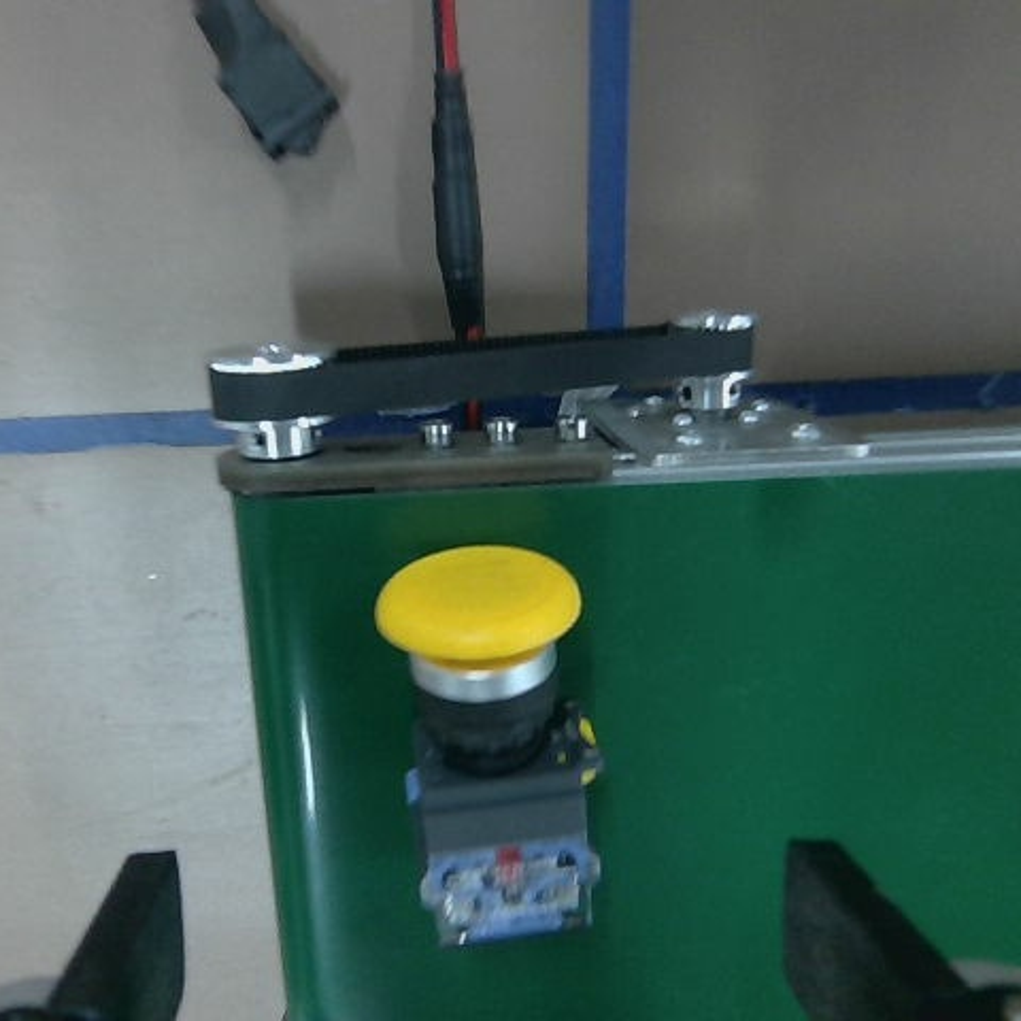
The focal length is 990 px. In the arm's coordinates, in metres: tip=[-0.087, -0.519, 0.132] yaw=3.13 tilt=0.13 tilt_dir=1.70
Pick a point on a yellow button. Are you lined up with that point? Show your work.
Yellow button: pixel (479, 607)
Where the gripper would land: (456, 754)
Offset right in the image ≈ 0.005 m
Offset up in the image ≈ 0.030 m
Image right, in the arm's axes = (cos(yaw), sin(yaw)) = (cos(3.13), sin(3.13)) = (-1.000, 0.012)
Image up, in the arm's axes = (-sin(yaw), cos(yaw)) = (-0.012, -1.000)
Move = offset right · image right + offset up · image up = 0.005 · (-1.000, 0.012) + 0.030 · (-0.012, -1.000) = (-0.005, -0.030) m
New position = tip + move = (-0.087, -0.519) + (-0.005, -0.030) = (-0.092, -0.549) m
Distance to move = √((-0.005)² + (-0.030)²) = 0.030 m
Lined up (within 0.02 m)? 0.030 ≥ 0.02, so no
